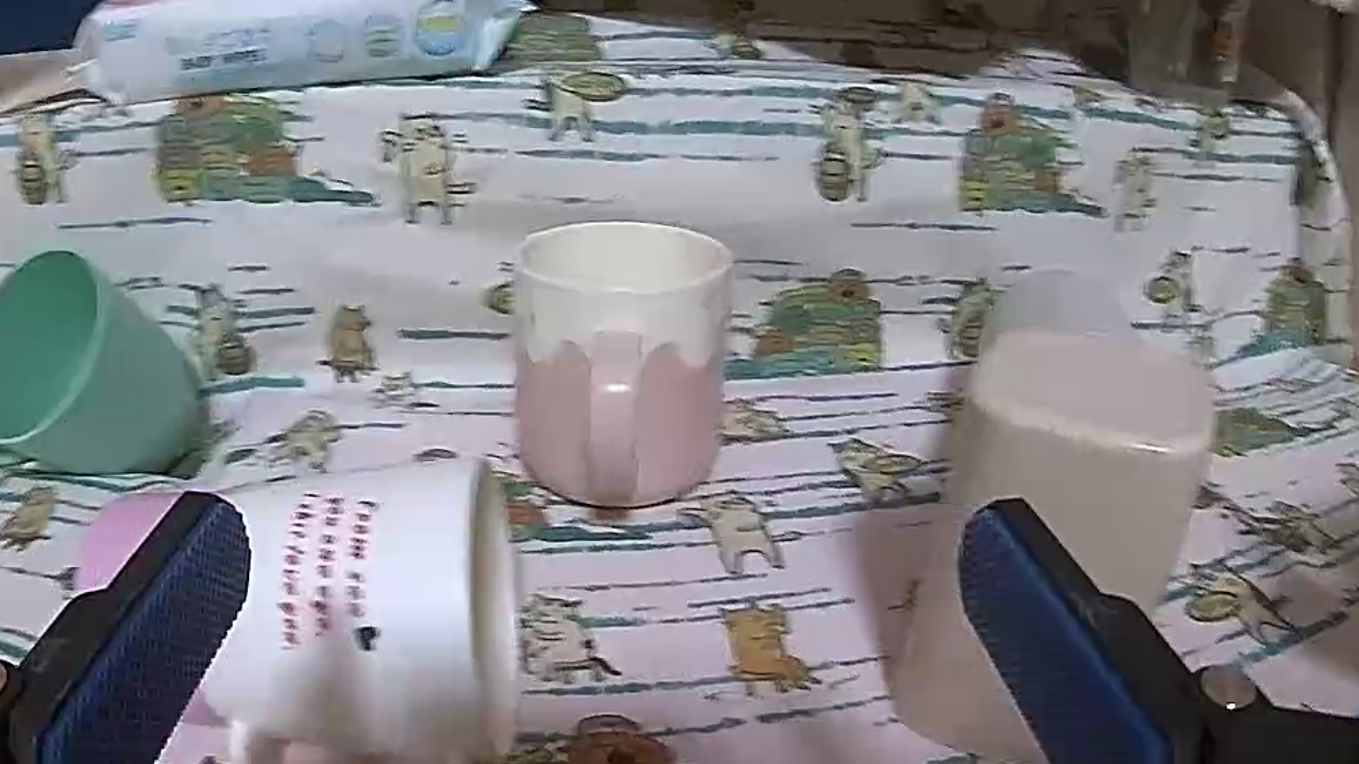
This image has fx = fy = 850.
Q1. Someone named the side of the baby wipes pack that the green cup is on and got it wrong. Which side did they name, right or left?
A1. right

Q2. If the baby wipes pack is struck on the side facing away from the pink-and-cream mug, which way does it get knocked from the camera's view, right or left?
A2. right

Q3. If the pink-and-cream mug were shoved straight away from the green cup, which way would it slide in the camera's view, left or right?
A3. right

